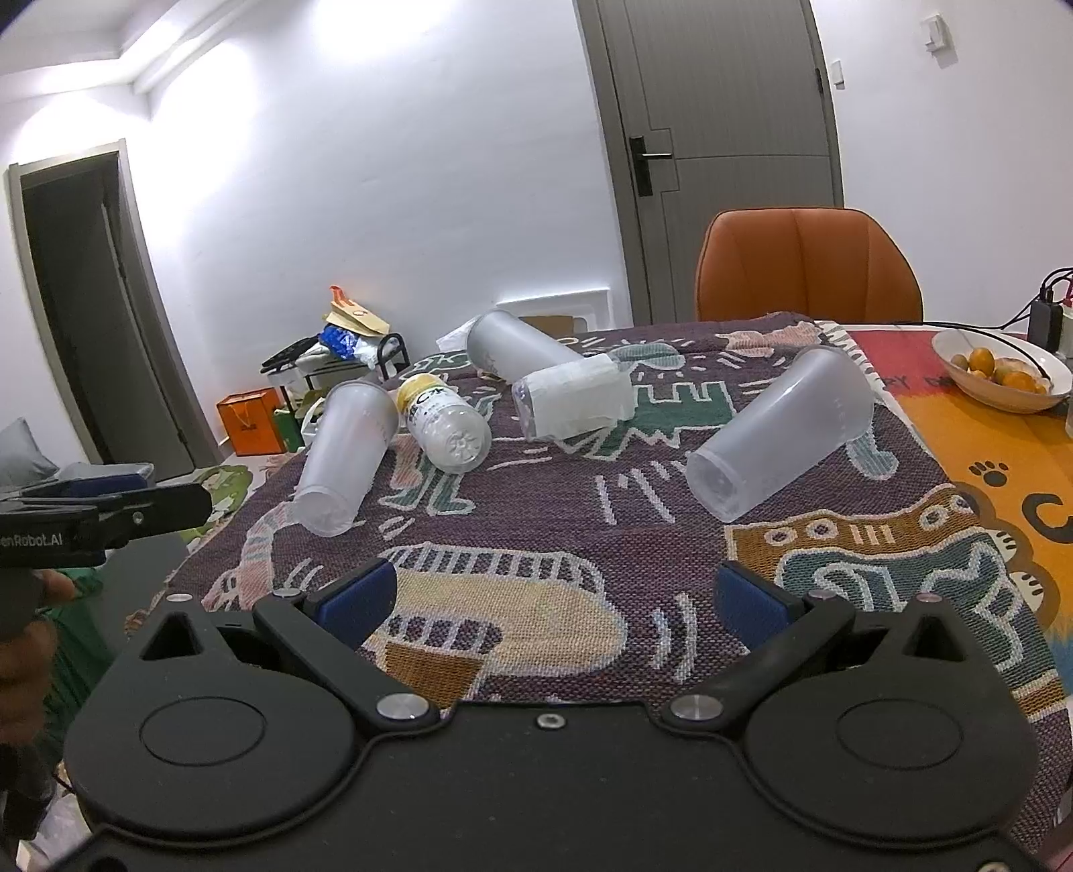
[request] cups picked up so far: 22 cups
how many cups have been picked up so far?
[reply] 22 cups have been picked up so far.
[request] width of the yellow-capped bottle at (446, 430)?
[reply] I'd say 0.060 metres.
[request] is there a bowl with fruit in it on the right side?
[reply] yes, there's a light-colored bowl with some orange fruit in it.
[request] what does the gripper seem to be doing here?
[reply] it looks like it's getting ready to pick up the cups and bottle lying on the table.
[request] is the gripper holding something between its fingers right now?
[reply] no, it's empty
